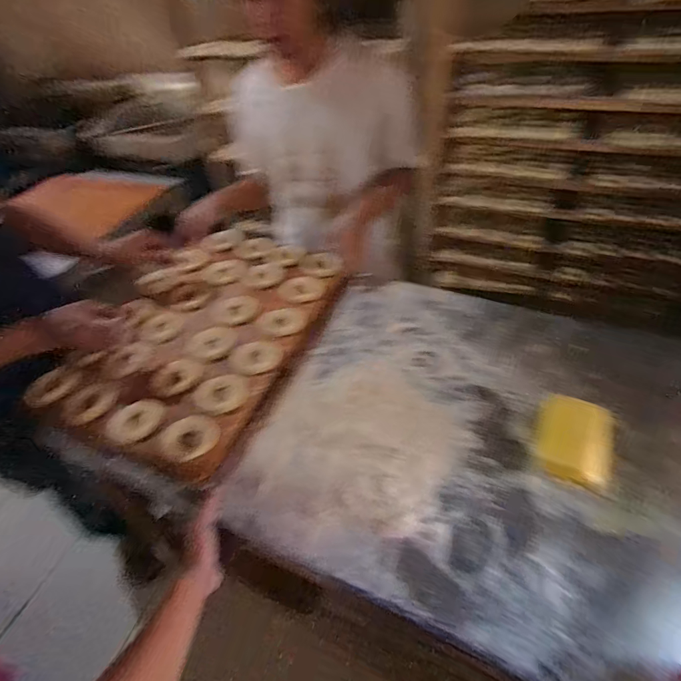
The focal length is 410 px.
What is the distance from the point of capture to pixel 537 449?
654 mm

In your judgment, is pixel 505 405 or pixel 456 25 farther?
pixel 456 25

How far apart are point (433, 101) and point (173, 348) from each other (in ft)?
4.037

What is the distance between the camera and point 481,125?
1.527 metres

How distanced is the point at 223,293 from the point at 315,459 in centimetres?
46.1

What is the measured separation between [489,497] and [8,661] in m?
1.652

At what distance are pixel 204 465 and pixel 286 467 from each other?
0.134 metres

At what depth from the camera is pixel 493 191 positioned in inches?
64.35

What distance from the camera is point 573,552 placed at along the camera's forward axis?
550 millimetres

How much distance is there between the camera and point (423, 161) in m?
1.538

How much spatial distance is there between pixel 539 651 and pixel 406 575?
6.65 inches

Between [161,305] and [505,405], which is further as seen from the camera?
[161,305]

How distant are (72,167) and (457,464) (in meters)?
1.731

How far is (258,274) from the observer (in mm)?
993

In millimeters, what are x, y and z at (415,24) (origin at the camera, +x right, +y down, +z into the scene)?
(232, -975, 1272)

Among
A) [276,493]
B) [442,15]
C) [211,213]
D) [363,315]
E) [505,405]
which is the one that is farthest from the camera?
[442,15]

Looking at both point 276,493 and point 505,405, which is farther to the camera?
point 505,405

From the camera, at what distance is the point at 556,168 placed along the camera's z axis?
1.500 meters

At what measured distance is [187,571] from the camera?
1.874ft

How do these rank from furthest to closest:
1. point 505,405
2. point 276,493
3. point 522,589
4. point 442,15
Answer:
point 442,15
point 505,405
point 276,493
point 522,589

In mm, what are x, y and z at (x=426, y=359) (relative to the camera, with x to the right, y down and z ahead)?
(169, 38, 814)

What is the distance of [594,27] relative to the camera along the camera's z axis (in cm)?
121.8

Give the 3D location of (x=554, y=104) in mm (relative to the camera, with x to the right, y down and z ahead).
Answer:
(725, -799, 1397)
